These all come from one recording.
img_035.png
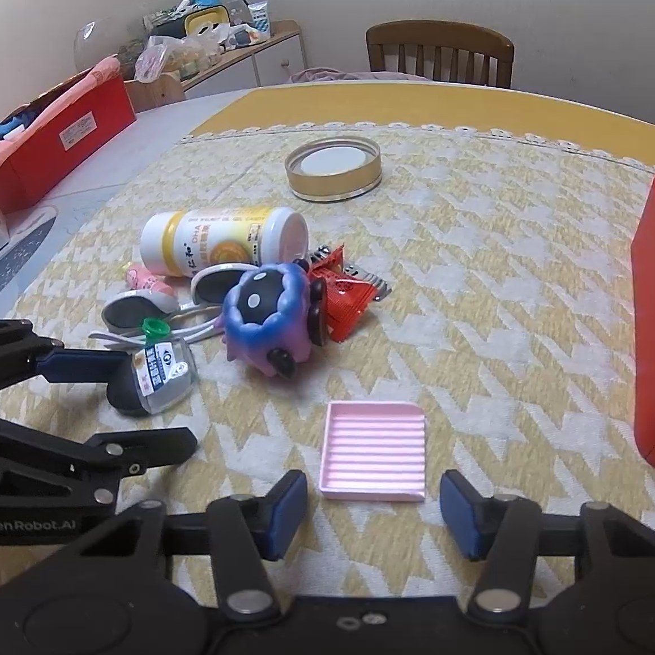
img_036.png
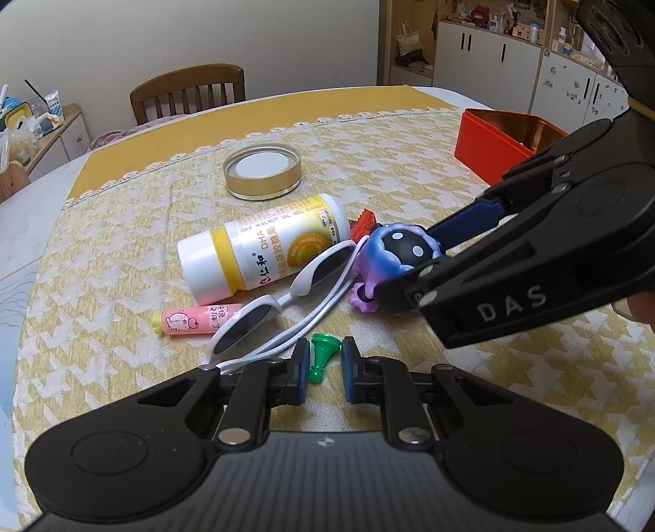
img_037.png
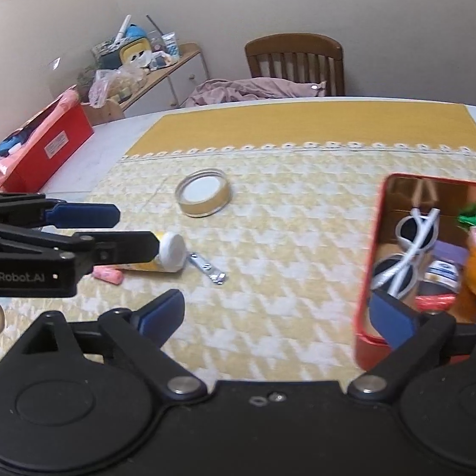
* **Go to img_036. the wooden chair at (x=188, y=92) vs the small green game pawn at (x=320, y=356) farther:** The wooden chair
